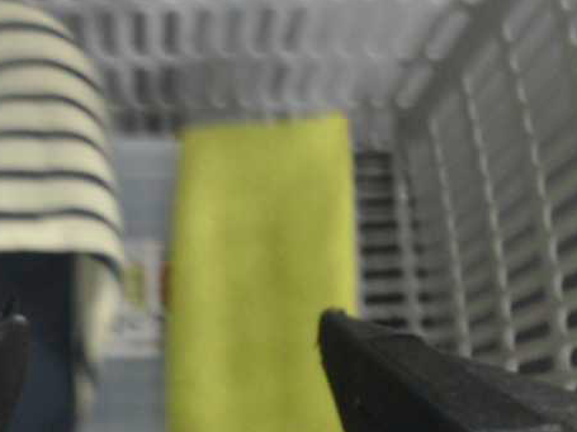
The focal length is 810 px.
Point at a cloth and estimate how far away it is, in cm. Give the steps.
Position in the image: (263, 288)
Edges: (165, 305), (358, 305)
Span in pixels = 358 - 165 = 193 px
Real span ≈ 7.7 cm
Depth = focal length * real span / span in pixels = 810 * 7.7 / 193 = 32.3 cm
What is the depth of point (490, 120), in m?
0.372
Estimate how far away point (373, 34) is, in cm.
39.4
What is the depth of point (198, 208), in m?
0.338
